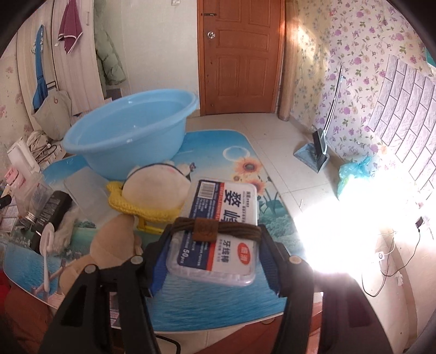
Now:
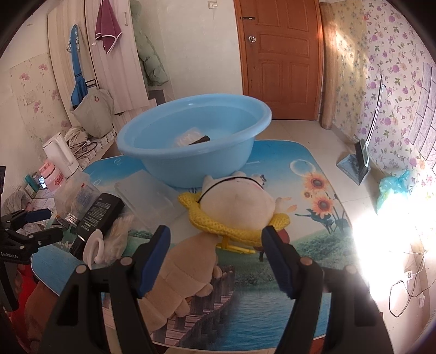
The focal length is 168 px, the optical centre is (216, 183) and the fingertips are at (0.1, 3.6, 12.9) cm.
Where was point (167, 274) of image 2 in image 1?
[93, 251]
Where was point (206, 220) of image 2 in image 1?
[119, 201]
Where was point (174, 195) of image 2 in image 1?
[106, 185]
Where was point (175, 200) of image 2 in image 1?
[106, 189]
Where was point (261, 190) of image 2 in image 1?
[175, 173]
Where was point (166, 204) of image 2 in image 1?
[101, 194]
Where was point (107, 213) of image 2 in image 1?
[57, 207]
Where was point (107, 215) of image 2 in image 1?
[57, 210]
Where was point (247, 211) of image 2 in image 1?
[155, 191]
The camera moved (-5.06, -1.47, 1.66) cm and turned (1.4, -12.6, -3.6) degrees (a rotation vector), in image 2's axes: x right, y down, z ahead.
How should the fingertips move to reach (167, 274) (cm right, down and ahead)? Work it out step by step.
Match in image 1: (93, 251)
Lens distortion: too large to triangulate
Depth ~ 12.2 cm
Right of the camera ~ -4.1 cm
Down from the camera ~ 7.6 cm
From the fingertips = (right, down, depth) - fingertips = (-4.1, 7.6, 12.2) - (0.1, 3.6, 12.9) = (-4.2, 4.0, -0.7) cm
Between the fingers? no
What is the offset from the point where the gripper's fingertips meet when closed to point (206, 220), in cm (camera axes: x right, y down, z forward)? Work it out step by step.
Match in image 1: (119, 201)
Lens distortion: too large to triangulate
Depth ~ 14.3 cm
Right of the camera = (x - centre x) * depth / focal length = (206 - 216) * 14.3 / 168 = -0.9 cm
Down from the camera = (y - centre y) * depth / focal length = (220 - 183) * 14.3 / 168 = 3.1 cm
From the fingertips = (right, down, depth) - fingertips = (-0.9, 3.1, 14.3) - (0.1, 3.6, 12.9) = (-1.0, -0.5, 1.4) cm
Between the fingers? maybe
